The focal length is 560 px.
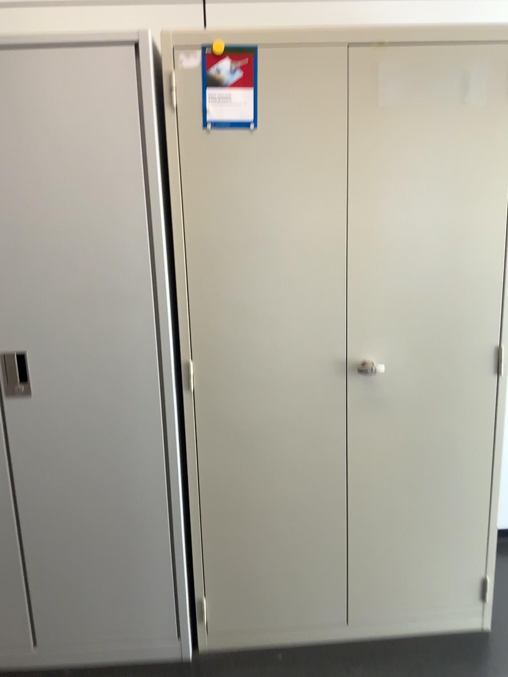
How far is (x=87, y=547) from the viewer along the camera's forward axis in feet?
5.76

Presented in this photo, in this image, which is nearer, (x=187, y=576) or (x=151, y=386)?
(x=151, y=386)

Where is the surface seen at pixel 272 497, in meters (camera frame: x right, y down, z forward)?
(0.06, 0.51, 1.79)

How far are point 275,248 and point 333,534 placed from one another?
938 millimetres

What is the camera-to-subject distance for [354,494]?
180cm

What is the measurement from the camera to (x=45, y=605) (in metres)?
1.79

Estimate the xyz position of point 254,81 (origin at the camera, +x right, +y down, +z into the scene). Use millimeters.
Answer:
(-3, -687, 1522)

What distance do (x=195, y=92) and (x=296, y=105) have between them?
0.90ft

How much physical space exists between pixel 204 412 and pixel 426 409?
0.69 m

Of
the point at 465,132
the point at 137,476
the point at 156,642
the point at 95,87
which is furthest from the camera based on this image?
the point at 156,642

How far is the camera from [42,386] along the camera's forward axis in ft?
5.38

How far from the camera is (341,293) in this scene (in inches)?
65.6

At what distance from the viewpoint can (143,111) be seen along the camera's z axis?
58.7 inches

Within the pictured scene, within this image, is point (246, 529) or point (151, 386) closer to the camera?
point (151, 386)

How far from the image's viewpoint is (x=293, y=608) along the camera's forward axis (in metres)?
1.88

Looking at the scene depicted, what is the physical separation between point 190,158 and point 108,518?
110 cm

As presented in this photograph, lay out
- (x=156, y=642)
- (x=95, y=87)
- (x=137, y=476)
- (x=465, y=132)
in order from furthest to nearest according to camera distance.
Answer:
(x=156, y=642) → (x=137, y=476) → (x=465, y=132) → (x=95, y=87)

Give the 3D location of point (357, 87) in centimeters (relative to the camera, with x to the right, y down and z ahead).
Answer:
(28, -68, 154)

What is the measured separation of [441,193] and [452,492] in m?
0.94

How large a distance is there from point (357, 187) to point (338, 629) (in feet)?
4.73

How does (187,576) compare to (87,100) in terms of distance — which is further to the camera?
(187,576)

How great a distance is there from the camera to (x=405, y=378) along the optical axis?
1734 millimetres

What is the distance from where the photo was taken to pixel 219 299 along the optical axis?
1.64 meters
